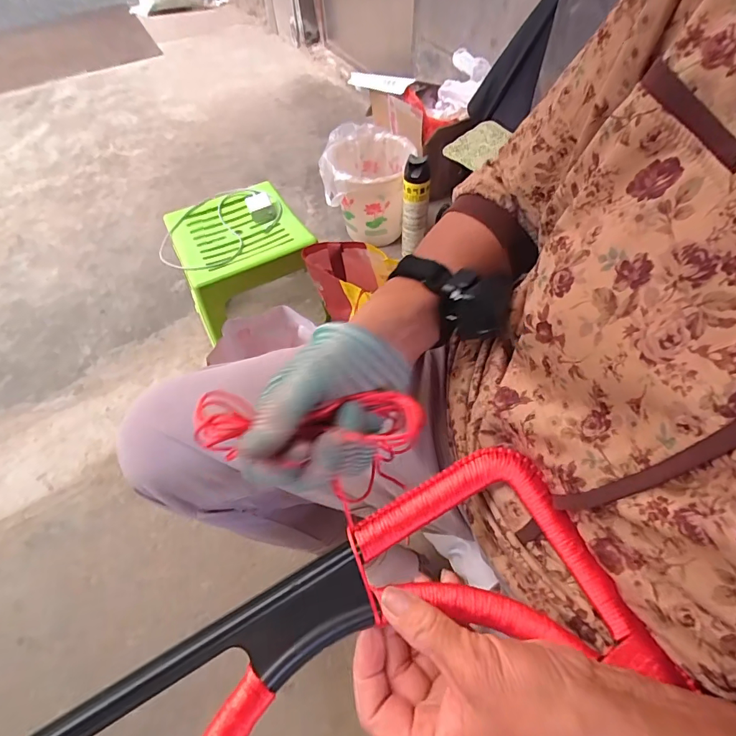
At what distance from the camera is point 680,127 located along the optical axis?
0.589 feet

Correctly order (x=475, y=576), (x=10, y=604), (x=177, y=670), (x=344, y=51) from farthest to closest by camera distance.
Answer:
(x=344, y=51) > (x=10, y=604) > (x=475, y=576) > (x=177, y=670)

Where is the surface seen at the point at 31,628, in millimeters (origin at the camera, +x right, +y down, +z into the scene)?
(-558, 432, 717)

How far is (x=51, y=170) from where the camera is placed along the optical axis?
146.7 cm

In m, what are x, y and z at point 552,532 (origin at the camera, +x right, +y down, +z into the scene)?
(0.115, 0.103, 0.266)

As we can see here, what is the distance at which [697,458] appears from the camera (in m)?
0.175

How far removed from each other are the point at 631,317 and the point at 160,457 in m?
0.367

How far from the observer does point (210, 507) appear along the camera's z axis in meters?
0.413

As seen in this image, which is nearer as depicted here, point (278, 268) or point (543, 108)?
point (543, 108)

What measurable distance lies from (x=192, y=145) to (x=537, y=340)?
1.585 meters

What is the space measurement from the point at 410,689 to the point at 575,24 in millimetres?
858

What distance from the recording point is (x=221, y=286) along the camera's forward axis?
0.786m

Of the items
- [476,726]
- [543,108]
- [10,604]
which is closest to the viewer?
[476,726]

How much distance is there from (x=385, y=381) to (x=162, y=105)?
1.874 meters

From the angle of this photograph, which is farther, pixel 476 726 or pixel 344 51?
pixel 344 51

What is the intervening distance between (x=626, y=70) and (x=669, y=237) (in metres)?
0.110

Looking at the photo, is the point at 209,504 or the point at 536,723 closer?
the point at 536,723

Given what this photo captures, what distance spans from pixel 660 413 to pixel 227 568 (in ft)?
2.523

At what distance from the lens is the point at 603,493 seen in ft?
0.719

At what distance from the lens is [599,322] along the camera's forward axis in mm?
204

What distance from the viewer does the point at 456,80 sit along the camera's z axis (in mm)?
1092

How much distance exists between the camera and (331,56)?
159.4 centimetres

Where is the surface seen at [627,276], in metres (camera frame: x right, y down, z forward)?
(0.120, -0.043, 0.195)
